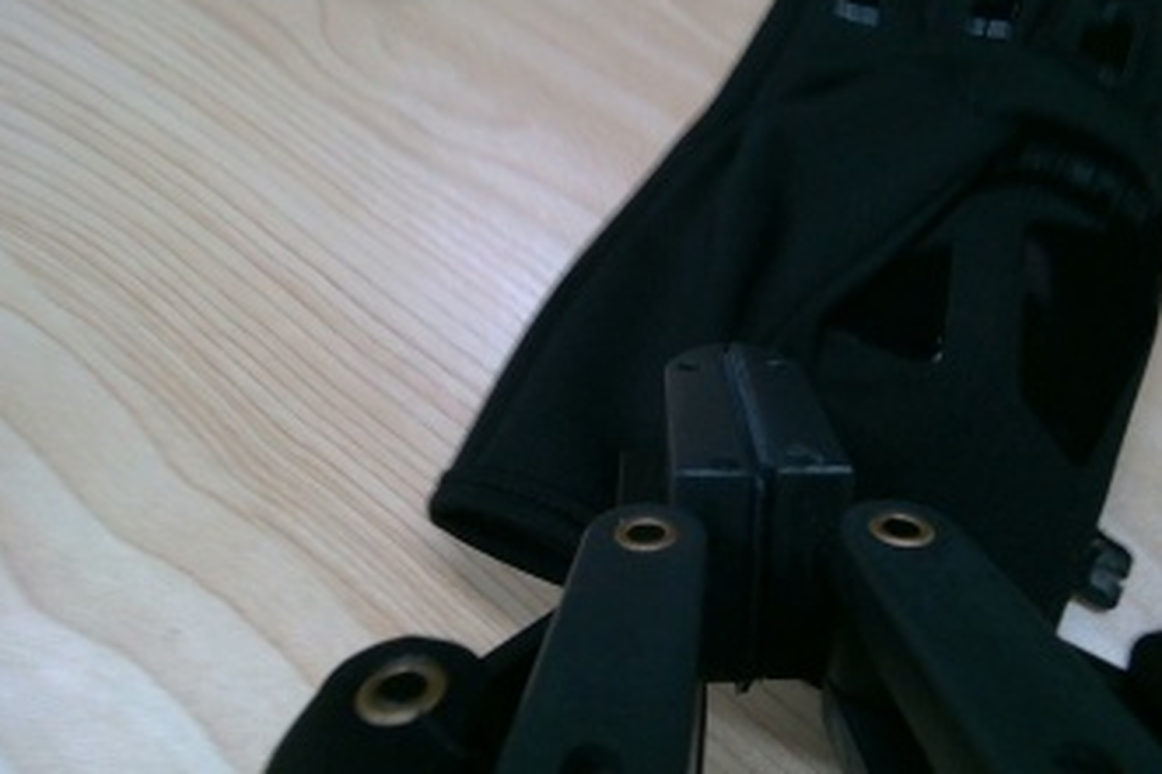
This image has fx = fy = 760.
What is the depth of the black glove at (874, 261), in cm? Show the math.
Real size ≈ 9.7 cm
Edge pixels: (623, 210), (1155, 319)
Size in pixels = √((1155 - 623)² + (319 - 210)²) = 543 px
Distance = focal length · real size / size in pixels = 760 · 9.7 / 543 = 13.6 cm
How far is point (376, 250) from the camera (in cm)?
16.0
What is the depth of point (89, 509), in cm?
13.1
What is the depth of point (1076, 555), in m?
0.096
